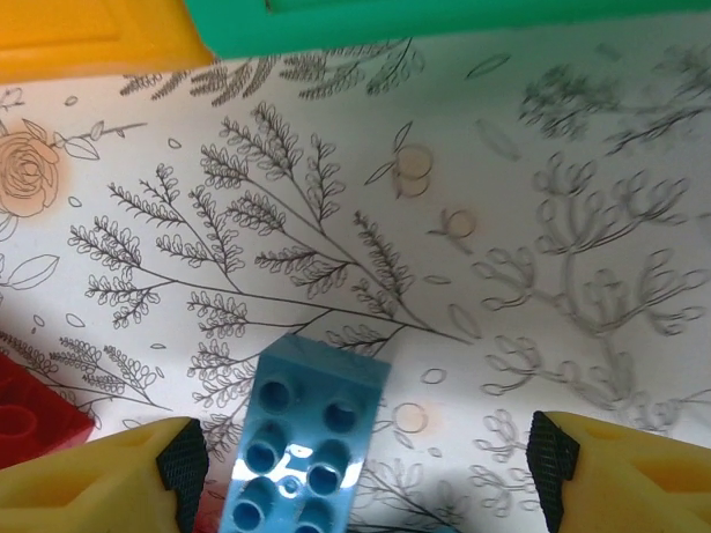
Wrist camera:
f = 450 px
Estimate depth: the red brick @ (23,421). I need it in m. Approx. 0.133 m.
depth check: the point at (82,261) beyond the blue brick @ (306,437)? Yes.
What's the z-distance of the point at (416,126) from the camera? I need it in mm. Approx. 117 mm.
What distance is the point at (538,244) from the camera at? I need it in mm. Approx. 114 mm.
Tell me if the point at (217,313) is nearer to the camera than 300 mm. Yes.
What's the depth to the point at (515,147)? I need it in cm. Approx. 11.3 cm.
